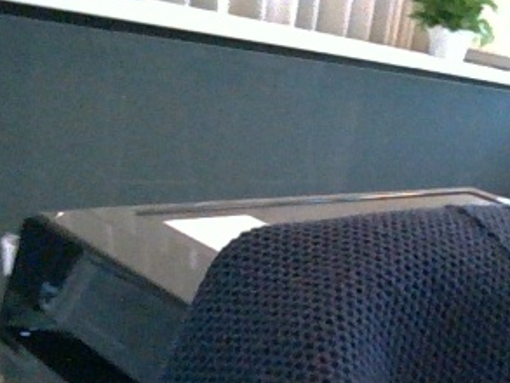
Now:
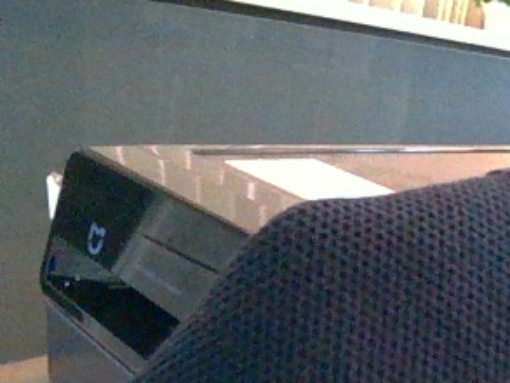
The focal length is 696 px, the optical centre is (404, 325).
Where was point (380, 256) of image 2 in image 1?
moved
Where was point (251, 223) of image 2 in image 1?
[185, 290]
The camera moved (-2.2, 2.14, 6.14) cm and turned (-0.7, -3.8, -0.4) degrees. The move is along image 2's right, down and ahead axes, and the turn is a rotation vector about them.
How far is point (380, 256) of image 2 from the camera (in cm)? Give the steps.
Same point in image 1: it moved, so can't triangulate
Depth by eye ≈ 6.6 cm
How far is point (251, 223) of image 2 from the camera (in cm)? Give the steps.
Same point in image 1: (185, 290)
Lens distortion: small
Without the rotation = (185, 290) rotated by (0.7, 3.8, 0.4) degrees = (235, 281)
Shift in y = 281 - 223 = 58 px
Pixels from centre = 281 - 325 = -44 px
Depth = (focal length * move down - pixels from centre * move ahead) / shift = (696 * 2.14 - (-44) * 6.14) / 58 = (1489.44 - (-270.16)) / 58 = 1759.6 / 58 = 30.3 cm
